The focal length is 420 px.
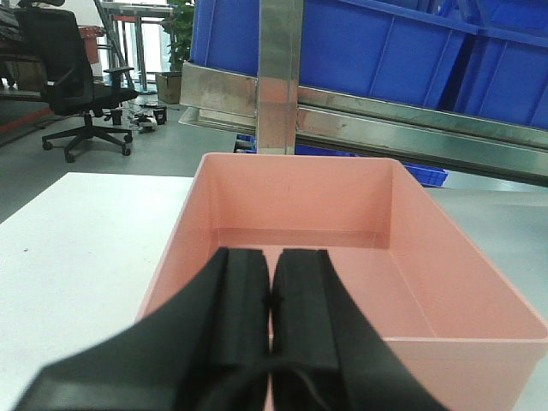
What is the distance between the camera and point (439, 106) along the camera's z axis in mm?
742

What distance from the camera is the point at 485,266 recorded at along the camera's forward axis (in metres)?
0.321

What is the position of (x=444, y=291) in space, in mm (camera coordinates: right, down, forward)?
(159, 91, 376)

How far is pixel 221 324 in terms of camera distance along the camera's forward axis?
0.270 ft

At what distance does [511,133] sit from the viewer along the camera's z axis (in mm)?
714

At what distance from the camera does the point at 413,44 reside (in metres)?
0.701

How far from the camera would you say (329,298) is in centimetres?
9.0

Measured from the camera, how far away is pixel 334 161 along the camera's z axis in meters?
0.515

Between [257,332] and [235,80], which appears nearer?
[257,332]

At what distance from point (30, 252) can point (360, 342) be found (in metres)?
0.493

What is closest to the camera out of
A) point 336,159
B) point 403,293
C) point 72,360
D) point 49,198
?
point 72,360

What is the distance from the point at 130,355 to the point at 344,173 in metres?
0.469

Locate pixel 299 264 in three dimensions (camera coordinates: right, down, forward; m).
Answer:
(0.009, 0.018, 0.102)

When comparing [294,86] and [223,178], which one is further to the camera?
[294,86]

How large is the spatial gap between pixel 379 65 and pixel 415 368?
0.548m

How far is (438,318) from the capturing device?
381mm

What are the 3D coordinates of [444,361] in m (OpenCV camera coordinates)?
(0.110, 0.105, 0.260)

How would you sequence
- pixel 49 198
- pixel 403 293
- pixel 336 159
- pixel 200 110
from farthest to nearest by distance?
pixel 200 110 > pixel 49 198 > pixel 336 159 > pixel 403 293

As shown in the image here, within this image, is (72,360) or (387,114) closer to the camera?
(72,360)

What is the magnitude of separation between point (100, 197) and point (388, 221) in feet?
1.321

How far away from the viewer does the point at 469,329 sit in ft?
1.104

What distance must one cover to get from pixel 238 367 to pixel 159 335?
0.015 meters

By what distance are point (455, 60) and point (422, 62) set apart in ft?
0.177
